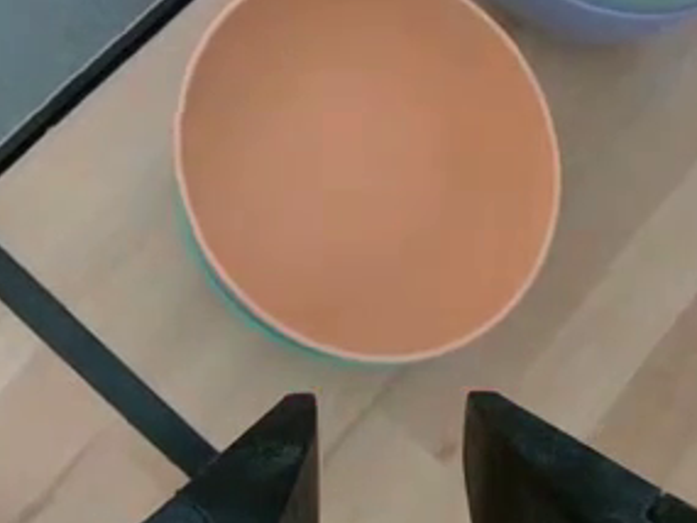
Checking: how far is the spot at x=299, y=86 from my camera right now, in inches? Estimated at 12.6in.
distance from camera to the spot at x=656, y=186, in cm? 45.1cm or so.
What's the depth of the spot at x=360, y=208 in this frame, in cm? It's about 34.1cm away.
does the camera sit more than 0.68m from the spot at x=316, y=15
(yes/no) no
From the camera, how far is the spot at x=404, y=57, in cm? Depth: 32.8cm.
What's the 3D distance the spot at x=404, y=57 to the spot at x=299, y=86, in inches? Close to 1.8in.
